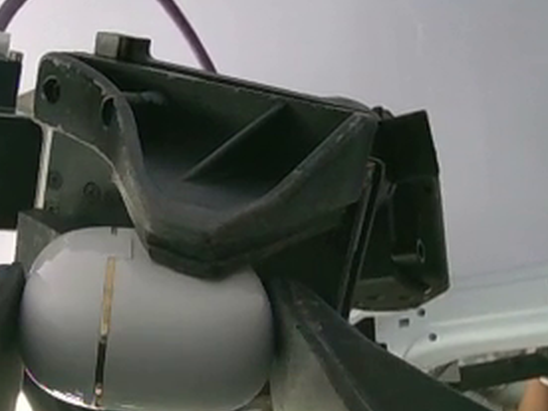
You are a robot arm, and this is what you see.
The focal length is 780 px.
Please give distance of the spot at x=48, y=304 from the spot at x=153, y=52. (Unit: cm)
=> 67.8 cm
What's the camera depth reading for the spot at x=455, y=237 (cm)?
=> 85.2 cm
Please report the distance between the lens and the spot at x=324, y=122. (Unit: cm)
=> 19.5 cm
Depth reading at the spot at x=153, y=52 (cm)?
=> 77.3 cm
Distance from camera: which is greater, the spot at x=42, y=4 or the spot at x=427, y=267?
=> the spot at x=42, y=4
I'd like to know how much farther the spot at x=74, y=26 is than the spot at x=48, y=304 from where the camera is. (Unit: cm)
=> 64.5 cm
